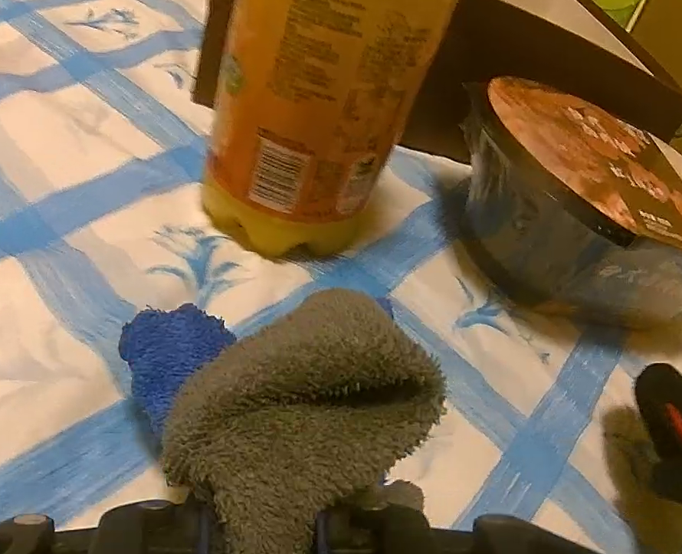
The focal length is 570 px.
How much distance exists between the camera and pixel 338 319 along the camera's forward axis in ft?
0.442

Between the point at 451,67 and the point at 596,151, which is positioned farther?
the point at 451,67

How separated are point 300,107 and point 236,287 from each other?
85 millimetres

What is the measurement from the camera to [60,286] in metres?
0.219

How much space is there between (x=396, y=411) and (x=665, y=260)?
0.670 feet

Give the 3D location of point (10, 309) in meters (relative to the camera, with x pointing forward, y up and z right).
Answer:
(0.203, -0.010, -0.132)

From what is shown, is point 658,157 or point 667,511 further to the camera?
point 658,157

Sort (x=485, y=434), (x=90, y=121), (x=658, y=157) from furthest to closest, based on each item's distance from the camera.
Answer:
(x=658, y=157) → (x=90, y=121) → (x=485, y=434)

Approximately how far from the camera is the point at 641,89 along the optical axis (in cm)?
34.7

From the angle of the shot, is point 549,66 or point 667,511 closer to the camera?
point 667,511

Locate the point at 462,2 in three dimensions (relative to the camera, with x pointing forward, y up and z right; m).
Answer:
(0.296, 0.157, 0.073)

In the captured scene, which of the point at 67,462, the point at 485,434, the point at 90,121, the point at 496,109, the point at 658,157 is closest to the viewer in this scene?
the point at 67,462

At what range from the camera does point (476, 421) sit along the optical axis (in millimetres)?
246

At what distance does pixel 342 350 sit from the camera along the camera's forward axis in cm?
12.6

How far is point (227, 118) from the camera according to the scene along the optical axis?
0.794ft

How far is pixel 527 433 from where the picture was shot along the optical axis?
25.1 cm

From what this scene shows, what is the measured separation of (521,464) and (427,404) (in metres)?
0.133

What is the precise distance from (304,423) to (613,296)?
0.765 ft

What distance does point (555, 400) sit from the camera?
27.0 centimetres

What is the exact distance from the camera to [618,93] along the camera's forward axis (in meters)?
0.347

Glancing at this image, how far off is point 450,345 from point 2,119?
0.273m

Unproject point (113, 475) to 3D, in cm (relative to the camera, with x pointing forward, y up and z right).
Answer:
(17.5, -6.7, -7.7)

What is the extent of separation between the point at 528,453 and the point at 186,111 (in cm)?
26.9
